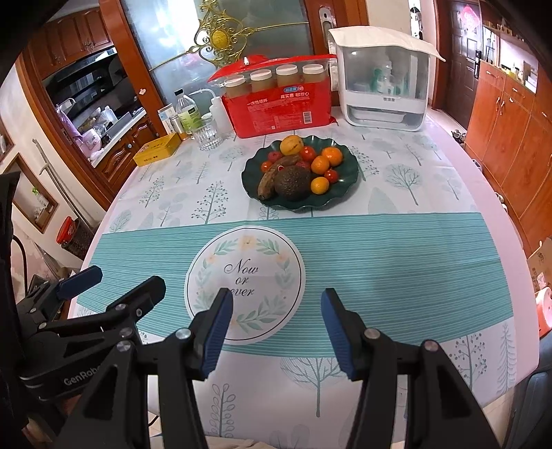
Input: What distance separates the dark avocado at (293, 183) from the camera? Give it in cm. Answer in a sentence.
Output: The z-distance from the camera to the dark avocado at (293, 183) is 35.5 centimeters.
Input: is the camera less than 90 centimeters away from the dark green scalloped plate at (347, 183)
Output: Yes
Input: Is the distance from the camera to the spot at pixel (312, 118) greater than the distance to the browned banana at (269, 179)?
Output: Yes
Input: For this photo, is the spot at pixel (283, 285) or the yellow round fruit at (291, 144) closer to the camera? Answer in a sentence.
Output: Of the spot at pixel (283, 285) and the yellow round fruit at (291, 144), the lower depth value goes to the spot at pixel (283, 285).
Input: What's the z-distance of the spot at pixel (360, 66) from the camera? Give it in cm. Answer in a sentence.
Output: The spot at pixel (360, 66) has a depth from the camera of 37.5 centimeters.
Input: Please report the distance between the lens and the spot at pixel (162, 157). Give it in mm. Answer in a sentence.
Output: Seen from the camera, the spot at pixel (162, 157) lies at a depth of 639 millimeters.
